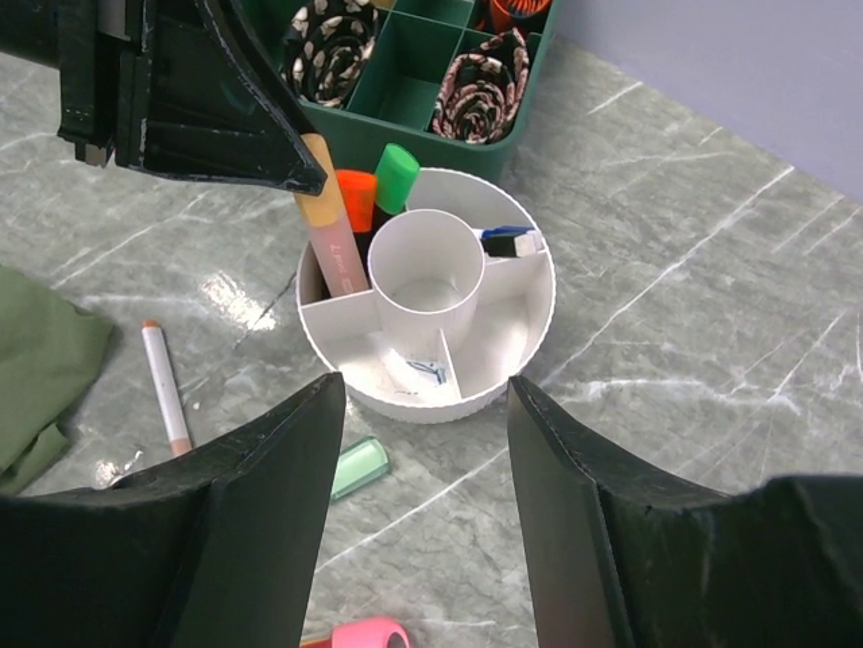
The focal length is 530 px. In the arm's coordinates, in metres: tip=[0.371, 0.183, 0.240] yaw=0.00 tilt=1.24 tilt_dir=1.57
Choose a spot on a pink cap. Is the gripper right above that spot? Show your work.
Pink cap: pixel (382, 627)
Spot straight below the gripper: (432, 467)
Gap right in the image ~ -0.027 m
Gap up in the image ~ -0.091 m
Image right, in the arm's axes = (cos(yaw), sin(yaw)) = (cos(0.00), sin(0.00)) = (1.000, 0.000)
Image up, in the arm's axes = (-sin(yaw), cos(yaw)) = (0.000, 1.000)
Move = gap right * image right + gap up * image up = -0.027 * (1.000, 0.000) + (-0.091) * (0.000, 1.000) = (-0.027, -0.091) m
Goal = tip + move = (0.371, 0.183) + (-0.027, -0.091) = (0.344, 0.092) m
Length of the move = sqrt((-0.027)**2 + (-0.091)**2) = 0.095 m
Lined up (within 0.02 m)? 0.095 >= 0.02, so no
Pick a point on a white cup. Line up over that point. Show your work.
White cup: pixel (426, 259)
Spot straight below the gripper: (432, 467)
Gap right in the image ~ -0.003 m
Gap up in the image ~ 0.113 m
Image right, in the arm's axes = (cos(yaw), sin(yaw)) = (cos(0.00), sin(0.00)) = (1.000, 0.000)
Image up, in the arm's axes = (-sin(yaw), cos(yaw)) = (0.000, 1.000)
Move = gap right * image right + gap up * image up = -0.003 * (1.000, 0.000) + 0.113 * (0.000, 1.000) = (-0.003, 0.113) m
Goal = tip + move = (0.371, 0.183) + (-0.003, 0.113) = (0.368, 0.296) m
Length of the move = sqrt((-0.003)**2 + 0.113**2) = 0.113 m
Lined up already (within 0.02 m)? 0.113 >= 0.02, so no
